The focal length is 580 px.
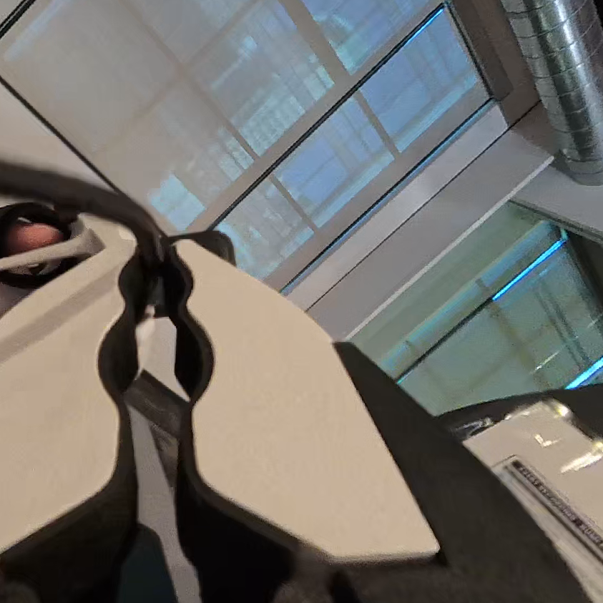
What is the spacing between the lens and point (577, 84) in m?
3.115

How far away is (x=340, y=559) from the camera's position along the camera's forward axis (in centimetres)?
6.8

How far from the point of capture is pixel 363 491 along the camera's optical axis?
7.6 cm

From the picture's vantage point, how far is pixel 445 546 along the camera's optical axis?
2.84 inches

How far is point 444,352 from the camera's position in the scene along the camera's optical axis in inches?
193.28

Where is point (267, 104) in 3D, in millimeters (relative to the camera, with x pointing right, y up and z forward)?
(-238, 1113, 3230)

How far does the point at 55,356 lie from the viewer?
0.284 feet

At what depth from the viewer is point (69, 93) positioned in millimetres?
2666

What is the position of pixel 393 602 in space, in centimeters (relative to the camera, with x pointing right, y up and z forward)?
(0.8, -3.1, 6.5)

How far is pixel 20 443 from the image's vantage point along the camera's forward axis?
0.234ft

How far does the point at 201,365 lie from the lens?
0.093m
